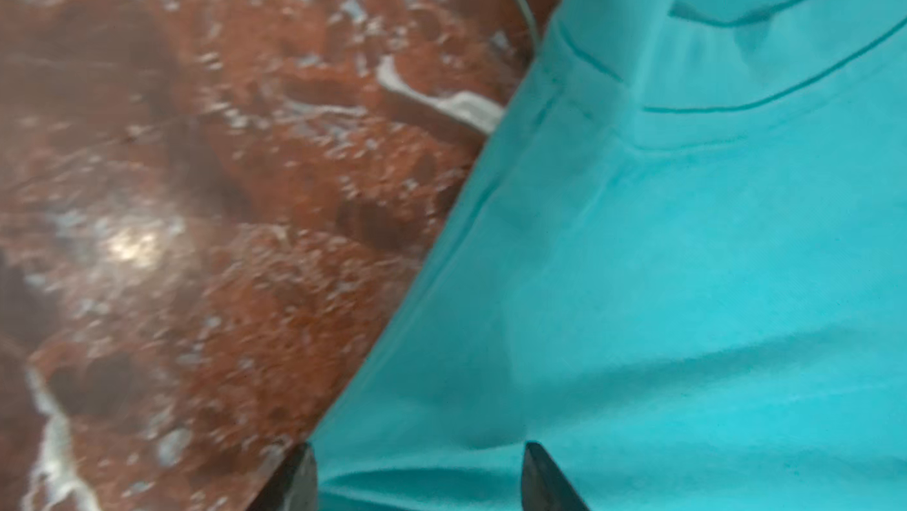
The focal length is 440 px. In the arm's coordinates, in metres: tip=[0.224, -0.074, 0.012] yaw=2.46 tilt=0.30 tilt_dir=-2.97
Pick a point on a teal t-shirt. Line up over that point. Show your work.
Teal t-shirt: pixel (725, 293)
Going straight down, the gripper lands at: (405, 450)
Error right in the image ≈ 0.074 m
Error up in the image ≈ 0.032 m
Image right, in the arm's axes = (cos(yaw), sin(yaw)) = (cos(2.46), sin(2.46)) = (-0.777, 0.630)
Image up, in the arm's axes = (-sin(yaw), cos(yaw)) = (-0.630, -0.777)
Move = error right × image right + error up × image up = 0.074 × (-0.777, 0.630) + 0.032 × (-0.630, -0.777) = (-0.078, 0.022) m
Goal = tip + move = (0.224, -0.074) + (-0.078, 0.022) = (0.146, -0.052) m
Length of the move = √((-0.078)² + 0.022²) = 0.081 m
Lined up before the move (within 0.02 m)? 0.081 ≥ 0.02, so no
